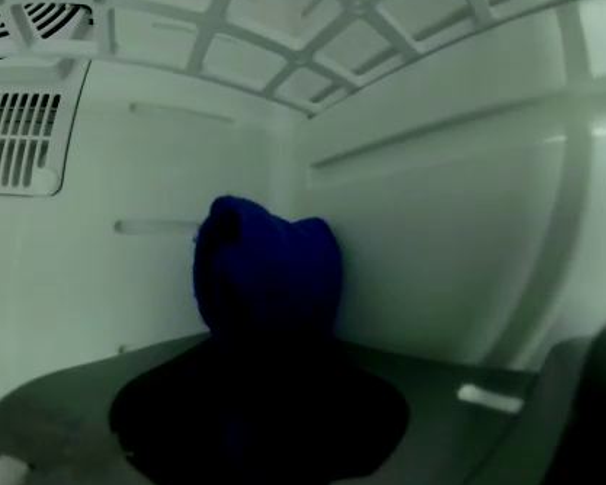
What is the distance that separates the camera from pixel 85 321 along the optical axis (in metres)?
0.07

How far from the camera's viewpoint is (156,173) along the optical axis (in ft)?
0.27

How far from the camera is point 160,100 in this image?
0.08 metres

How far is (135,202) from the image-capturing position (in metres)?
0.08

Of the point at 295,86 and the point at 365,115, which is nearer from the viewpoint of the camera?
the point at 365,115

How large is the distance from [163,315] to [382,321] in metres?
0.10

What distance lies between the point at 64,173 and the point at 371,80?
5.63 inches

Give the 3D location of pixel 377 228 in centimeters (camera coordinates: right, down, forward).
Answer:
(3.5, -0.6, 10.4)

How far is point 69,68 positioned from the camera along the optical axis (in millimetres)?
47

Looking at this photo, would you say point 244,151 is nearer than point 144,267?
No

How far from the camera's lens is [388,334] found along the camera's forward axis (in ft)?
0.29

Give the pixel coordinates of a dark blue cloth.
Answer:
(269, 270)

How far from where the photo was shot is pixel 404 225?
79mm

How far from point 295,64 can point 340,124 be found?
3.6 centimetres

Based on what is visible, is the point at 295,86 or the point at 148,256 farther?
the point at 295,86

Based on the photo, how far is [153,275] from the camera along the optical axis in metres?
0.09

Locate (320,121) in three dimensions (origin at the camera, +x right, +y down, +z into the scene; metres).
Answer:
(0.011, -0.064, 0.108)

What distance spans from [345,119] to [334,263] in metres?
0.07
